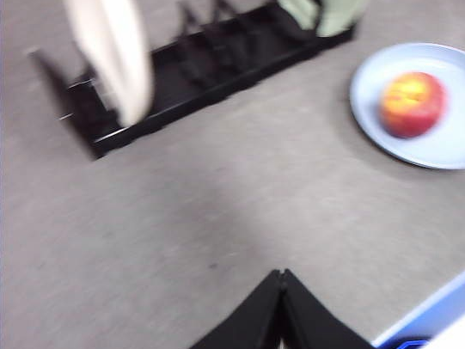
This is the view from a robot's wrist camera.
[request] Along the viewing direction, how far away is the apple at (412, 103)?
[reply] 17.5in
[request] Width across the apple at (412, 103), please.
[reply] 2.9in
